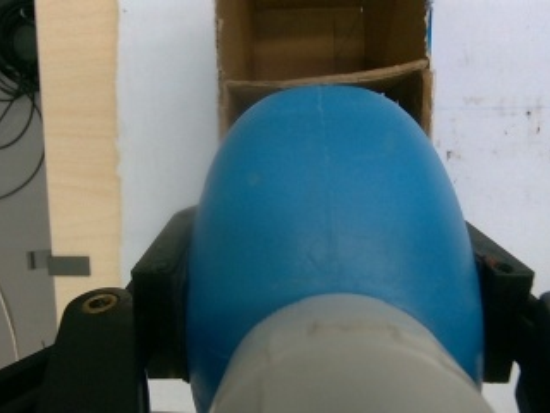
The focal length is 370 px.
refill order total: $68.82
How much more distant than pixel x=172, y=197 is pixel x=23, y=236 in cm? 69.8
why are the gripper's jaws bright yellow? they're not yellow, they're black
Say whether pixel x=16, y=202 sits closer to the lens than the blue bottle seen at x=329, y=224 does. No.
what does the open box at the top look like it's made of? it looks like it's made of brown cardboard.
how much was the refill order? $68.82
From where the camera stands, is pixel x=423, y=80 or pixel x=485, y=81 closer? pixel x=423, y=80
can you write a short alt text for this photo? a rounded blue object with a whitish top is held between two gripper jaws, in front of an open box.
